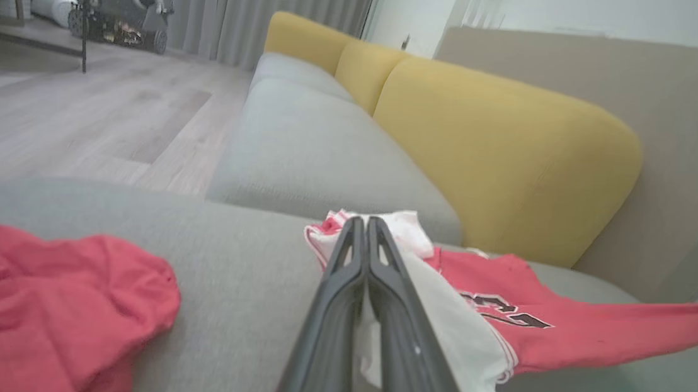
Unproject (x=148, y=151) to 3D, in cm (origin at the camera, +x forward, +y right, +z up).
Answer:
(118.4, -75.7, 16.9)

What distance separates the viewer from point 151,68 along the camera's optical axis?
87.74 inches

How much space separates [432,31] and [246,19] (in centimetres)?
219.0

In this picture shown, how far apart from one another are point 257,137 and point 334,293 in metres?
0.679

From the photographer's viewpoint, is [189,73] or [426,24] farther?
[189,73]

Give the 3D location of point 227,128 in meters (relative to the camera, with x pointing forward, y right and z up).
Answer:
(1.674, -0.646, 0.364)

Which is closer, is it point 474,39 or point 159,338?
point 159,338

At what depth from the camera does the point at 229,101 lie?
82.98 inches

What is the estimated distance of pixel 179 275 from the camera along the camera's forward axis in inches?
10.82

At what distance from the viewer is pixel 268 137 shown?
71.0 cm

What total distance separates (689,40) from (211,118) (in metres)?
1.989

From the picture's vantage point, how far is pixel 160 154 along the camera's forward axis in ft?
3.929

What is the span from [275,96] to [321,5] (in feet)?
8.888

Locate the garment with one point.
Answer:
[590,330]

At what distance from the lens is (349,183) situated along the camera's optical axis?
0.642 metres

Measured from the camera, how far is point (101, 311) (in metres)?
0.190

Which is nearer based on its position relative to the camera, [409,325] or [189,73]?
[409,325]

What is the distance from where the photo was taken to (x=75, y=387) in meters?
0.146
